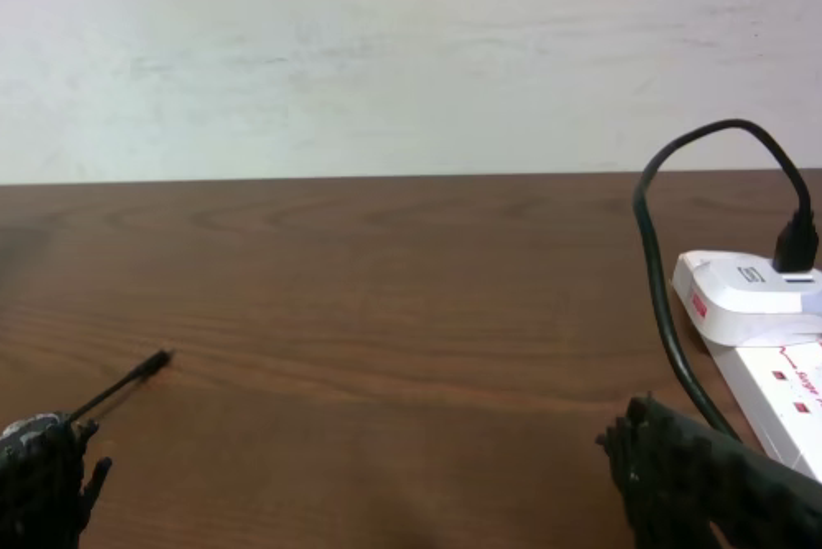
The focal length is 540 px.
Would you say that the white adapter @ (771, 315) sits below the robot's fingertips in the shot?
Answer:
no
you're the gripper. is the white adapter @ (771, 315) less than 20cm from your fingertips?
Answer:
no
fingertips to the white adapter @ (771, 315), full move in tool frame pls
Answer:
right: 23.7cm, down: 7.5cm, forward: 18.1cm
